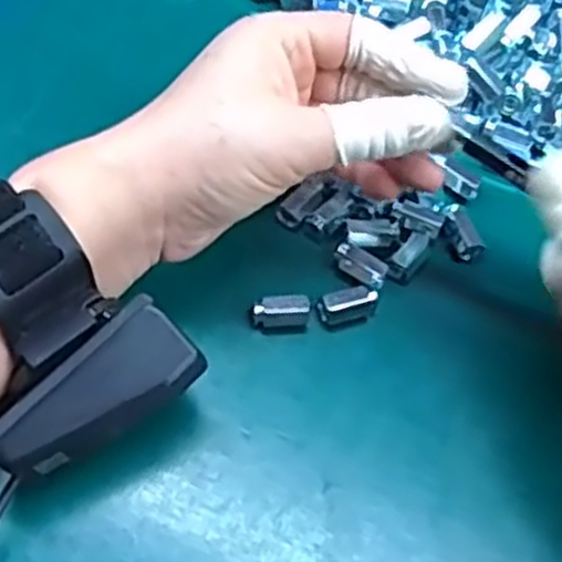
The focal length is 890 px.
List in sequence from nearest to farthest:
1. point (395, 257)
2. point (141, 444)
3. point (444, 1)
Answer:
point (141, 444) < point (395, 257) < point (444, 1)

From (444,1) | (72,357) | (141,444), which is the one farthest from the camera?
(444,1)

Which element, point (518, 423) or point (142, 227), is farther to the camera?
point (518, 423)

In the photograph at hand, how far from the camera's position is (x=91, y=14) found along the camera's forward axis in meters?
0.427

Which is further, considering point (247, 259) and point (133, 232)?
point (247, 259)

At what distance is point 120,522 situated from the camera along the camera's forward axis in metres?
0.303

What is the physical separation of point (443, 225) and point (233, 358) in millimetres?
104

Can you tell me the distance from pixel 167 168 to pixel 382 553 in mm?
145

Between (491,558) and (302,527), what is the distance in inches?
2.45

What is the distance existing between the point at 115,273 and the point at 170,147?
48 millimetres

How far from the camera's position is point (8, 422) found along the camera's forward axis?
0.278 m

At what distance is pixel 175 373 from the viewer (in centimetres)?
28.7

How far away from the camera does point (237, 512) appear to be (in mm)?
308

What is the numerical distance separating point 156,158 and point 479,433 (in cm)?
15.4

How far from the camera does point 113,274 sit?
0.301 meters

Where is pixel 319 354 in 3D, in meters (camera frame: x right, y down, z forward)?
(0.014, 0.027, 0.340)

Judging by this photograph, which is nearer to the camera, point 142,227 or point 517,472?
point 142,227

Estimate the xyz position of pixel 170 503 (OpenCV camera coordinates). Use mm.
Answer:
(-38, 75, 307)

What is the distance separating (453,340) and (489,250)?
0.043 metres

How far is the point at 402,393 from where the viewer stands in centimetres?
33.7

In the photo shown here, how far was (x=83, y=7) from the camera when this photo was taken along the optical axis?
0.429m

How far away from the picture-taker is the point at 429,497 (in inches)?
12.47

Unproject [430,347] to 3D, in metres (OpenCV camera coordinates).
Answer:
(0.057, 0.025, 0.350)
